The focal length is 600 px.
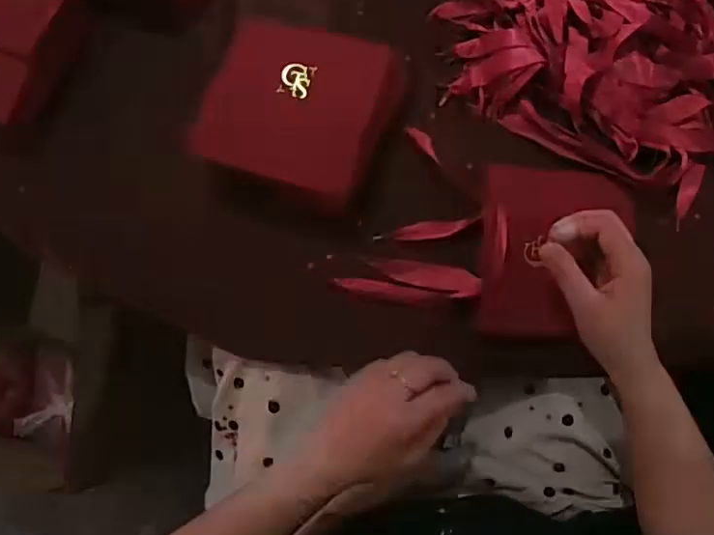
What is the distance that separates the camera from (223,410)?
58.8cm

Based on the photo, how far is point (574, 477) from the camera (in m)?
0.508

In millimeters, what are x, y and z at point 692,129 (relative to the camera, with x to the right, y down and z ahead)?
(307, -118, 472)

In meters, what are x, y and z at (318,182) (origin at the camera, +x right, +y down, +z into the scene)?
(-0.032, -0.069, 0.481)

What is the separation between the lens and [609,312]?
16.19 inches

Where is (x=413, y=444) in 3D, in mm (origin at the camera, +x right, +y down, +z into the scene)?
(41, 136, 437)

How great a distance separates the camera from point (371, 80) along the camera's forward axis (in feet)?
1.578

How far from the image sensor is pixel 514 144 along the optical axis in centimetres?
49.8

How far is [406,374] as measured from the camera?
435 mm

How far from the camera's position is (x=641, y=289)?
412 mm

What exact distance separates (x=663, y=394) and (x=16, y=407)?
832 mm

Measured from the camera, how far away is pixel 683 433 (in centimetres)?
39.1

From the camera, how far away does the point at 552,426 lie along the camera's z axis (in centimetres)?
52.0
